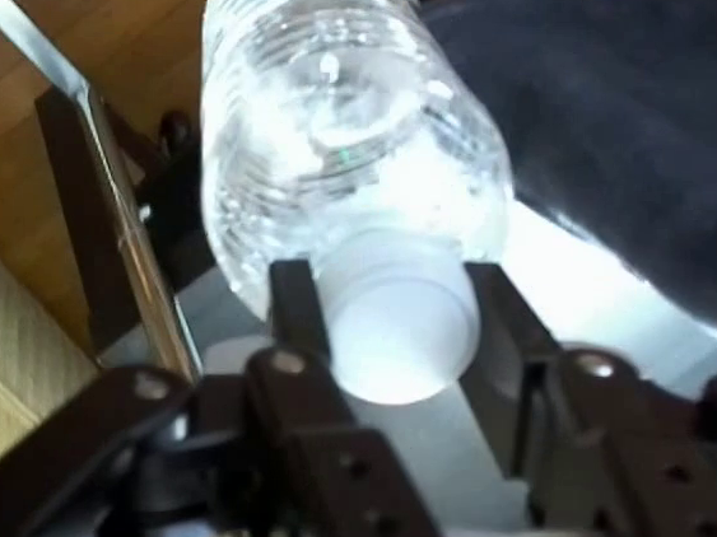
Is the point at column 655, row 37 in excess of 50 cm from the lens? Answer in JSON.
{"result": false}
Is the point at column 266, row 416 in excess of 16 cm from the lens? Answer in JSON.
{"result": false}
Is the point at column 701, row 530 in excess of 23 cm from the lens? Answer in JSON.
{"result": false}
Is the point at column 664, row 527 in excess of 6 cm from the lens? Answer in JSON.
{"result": true}
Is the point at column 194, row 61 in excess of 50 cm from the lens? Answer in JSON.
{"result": true}
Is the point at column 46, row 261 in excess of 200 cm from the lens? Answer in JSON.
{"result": false}
